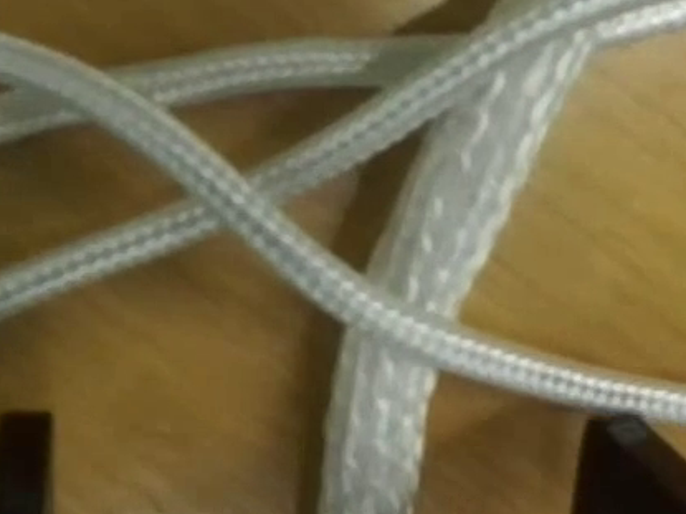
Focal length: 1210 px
> What's the depth to point [533, 323]? Use a full sentence.
Point [533, 323] has a depth from the camera of 17.9 cm.
> Point [566, 250] — depth? Use a full sentence.
The estimated depth of point [566, 250] from the camera is 17.8 cm.
> Give me the range from the camera to point [199, 106]. Use a full sentence.
The distance from the camera to point [199, 106] comes out to 16.4 cm.
> Tell me how far into the scene point [595, 301] sits, measured from the camera. Use a full sentence.
The range from the camera to point [595, 301] is 18.0 cm.
> Find the distance between point [648, 215] and the camera. Use a full sentence.
The range from the camera to point [648, 215] is 18.0 cm.
> Find the distance between point [374, 223] and the camera. Use a full sentence.
Point [374, 223] is at a depth of 17.3 cm.
> What's the depth to point [486, 437]? Use a full sentence.
Point [486, 437] is at a depth of 18.2 cm.
